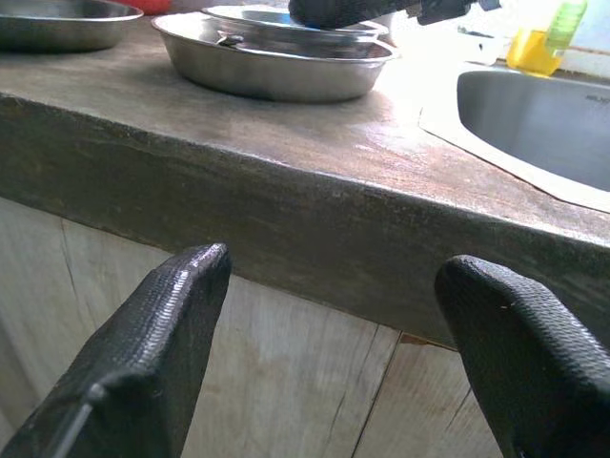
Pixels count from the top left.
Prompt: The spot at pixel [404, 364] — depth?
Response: around 24.4cm

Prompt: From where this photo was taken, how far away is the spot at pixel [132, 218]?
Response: around 22.7cm

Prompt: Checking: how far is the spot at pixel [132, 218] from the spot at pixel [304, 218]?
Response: around 10.8cm

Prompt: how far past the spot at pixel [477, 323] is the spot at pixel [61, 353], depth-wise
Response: around 31.1cm

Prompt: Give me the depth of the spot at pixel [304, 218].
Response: around 18.8cm

